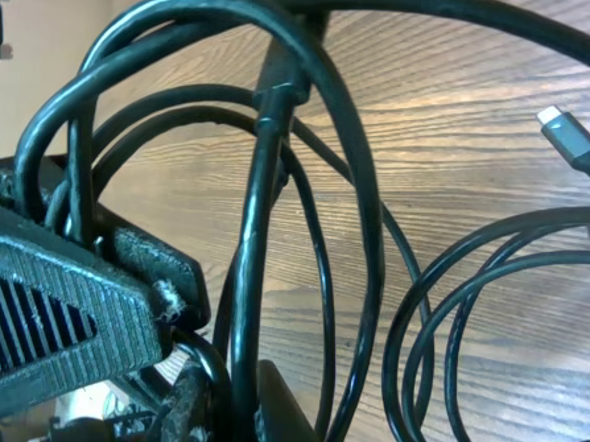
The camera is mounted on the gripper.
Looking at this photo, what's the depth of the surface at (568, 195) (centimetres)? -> Looks like 25.9 cm.
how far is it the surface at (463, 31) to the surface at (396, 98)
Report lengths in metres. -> Close to 0.064 m.
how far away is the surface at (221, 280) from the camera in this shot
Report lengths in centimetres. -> Depth: 50.2 cm.
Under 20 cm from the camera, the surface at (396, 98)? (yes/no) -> No
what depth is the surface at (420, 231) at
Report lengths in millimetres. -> Around 324 mm.
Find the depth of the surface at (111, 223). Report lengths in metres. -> About 0.095 m.
